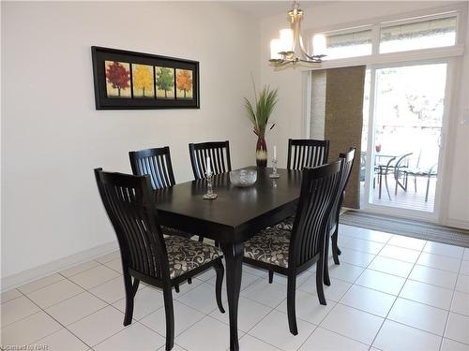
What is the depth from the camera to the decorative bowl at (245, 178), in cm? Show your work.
Edge pixels: (229, 178), (257, 178)
Physical size parallel to the image plane ≈ 21.9 cm
Size in pixels = 257 − 229 = 28 px
Focal length ≈ 330 px
Depth = focal length × physical size / size in pixels = 330 × 21.9 / 28 = 258.1 cm
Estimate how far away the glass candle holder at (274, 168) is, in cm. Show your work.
Edge pixels: (274, 158), (274, 178)
Physical size parallel to the image plane ≈ 18.6 cm
Size in pixels = 178 − 158 = 20 px
Depth = focal length × physical size / size in pixels = 330 × 18.6 / 20 = 306.9 cm
